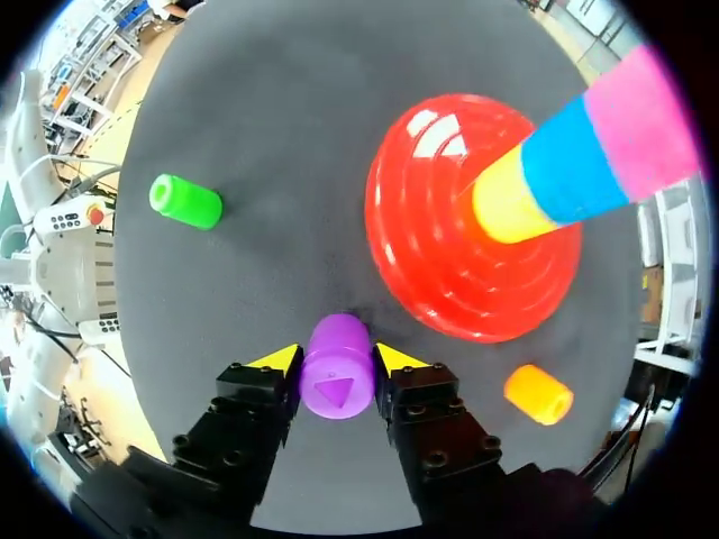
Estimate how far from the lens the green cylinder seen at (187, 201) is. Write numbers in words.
one hundred twenty-two millimetres
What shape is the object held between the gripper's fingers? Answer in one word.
Cylinder
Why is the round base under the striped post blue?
The round base under the striped post is red, not blue.
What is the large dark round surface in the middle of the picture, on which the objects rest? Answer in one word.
Table
